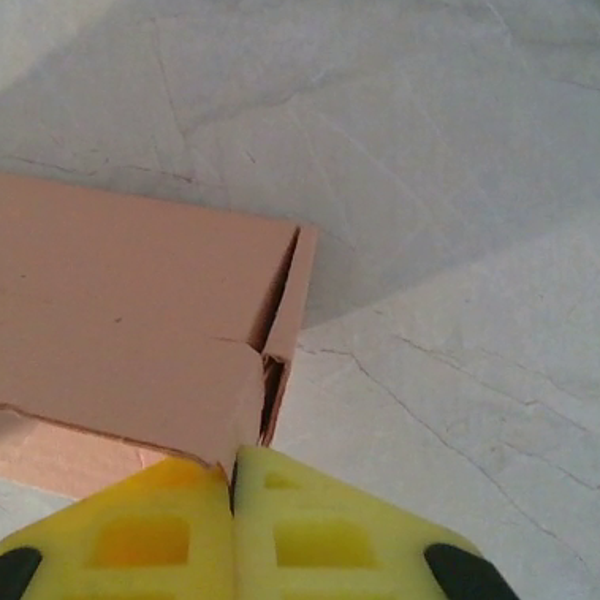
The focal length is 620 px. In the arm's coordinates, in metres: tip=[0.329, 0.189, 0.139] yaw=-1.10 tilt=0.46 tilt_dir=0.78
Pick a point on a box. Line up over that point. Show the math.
Box: pixel (54, 336)
Where the gripper would land: (282, 338)
Gap right in the image ≈ -0.028 m
Gap up in the image ≈ 0.022 m
Image right, in the arm's axes = (cos(yaw), sin(yaw)) = (cos(-1.10), sin(-1.10)) = (0.454, -0.891)
Image up, in the arm's axes = (-sin(yaw), cos(yaw)) = (0.891, 0.454)
Move = gap right × image right + gap up × image up = -0.028 × (0.454, -0.891) + 0.022 × (0.891, 0.454) = (0.007, 0.035) m
Goal = tip + move = (0.329, 0.189) + (0.007, 0.035) = (0.336, 0.224) m
Length of the move = √(0.007² + 0.035²) = 0.036 m
Already lined up (within 0.02 m)? 0.036 ≥ 0.02, so no
